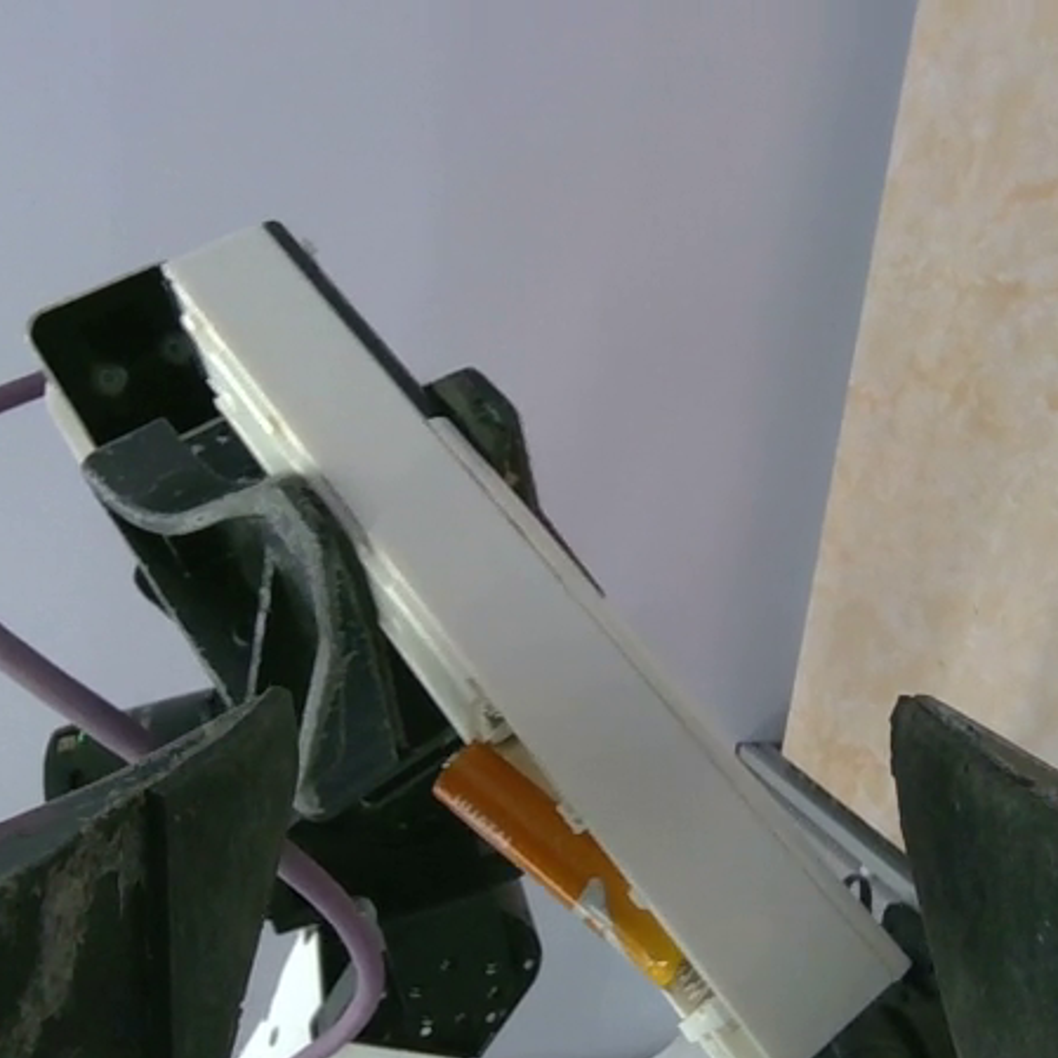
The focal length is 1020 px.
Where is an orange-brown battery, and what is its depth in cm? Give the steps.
Pixel: (491, 795)
Edge pixels: (453, 762), (687, 967)
Apparent size = √((687 − 453)² + (967 − 762)²) = 311 px
Physical size ≈ 4.2 cm
Depth = focal length × physical size ÷ apparent size = 1020 × 4.2 ÷ 311 = 13.8 cm
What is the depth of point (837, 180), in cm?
70.7
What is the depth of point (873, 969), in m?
0.12
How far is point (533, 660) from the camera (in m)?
0.13
